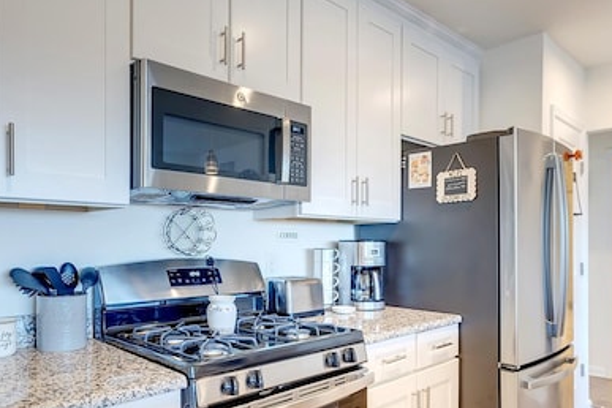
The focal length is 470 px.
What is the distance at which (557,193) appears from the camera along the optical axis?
252cm

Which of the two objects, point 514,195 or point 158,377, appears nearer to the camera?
point 158,377

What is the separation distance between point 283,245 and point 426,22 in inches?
63.8

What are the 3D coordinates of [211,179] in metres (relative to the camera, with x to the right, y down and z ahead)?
(-0.34, -0.08, 1.65)

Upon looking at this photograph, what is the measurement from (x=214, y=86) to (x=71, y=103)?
1.62ft

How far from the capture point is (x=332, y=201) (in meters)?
2.25

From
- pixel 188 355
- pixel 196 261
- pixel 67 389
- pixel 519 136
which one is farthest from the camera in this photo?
pixel 519 136

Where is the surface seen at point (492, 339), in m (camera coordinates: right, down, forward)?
(0.89, 0.65, 2.26)

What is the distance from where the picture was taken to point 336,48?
234cm

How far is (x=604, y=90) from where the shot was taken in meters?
3.80

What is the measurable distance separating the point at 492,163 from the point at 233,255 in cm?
130

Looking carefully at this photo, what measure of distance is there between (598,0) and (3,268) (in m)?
3.27

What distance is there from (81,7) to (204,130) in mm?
525

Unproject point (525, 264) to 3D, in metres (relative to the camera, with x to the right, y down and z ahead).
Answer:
(1.04, 0.30, 2.29)

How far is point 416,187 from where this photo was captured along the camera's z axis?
2609 millimetres

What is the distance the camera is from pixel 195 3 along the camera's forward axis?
1.74 meters

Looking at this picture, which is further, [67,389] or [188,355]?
[188,355]

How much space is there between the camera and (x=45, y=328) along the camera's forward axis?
1.43m

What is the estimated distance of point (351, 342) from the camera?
1.69 meters

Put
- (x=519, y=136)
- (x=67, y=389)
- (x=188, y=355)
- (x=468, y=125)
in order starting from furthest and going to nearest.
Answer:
(x=468, y=125) > (x=519, y=136) > (x=188, y=355) > (x=67, y=389)

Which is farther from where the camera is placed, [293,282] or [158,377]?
[293,282]

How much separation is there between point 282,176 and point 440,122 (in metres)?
1.50

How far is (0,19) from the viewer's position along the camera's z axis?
128 cm
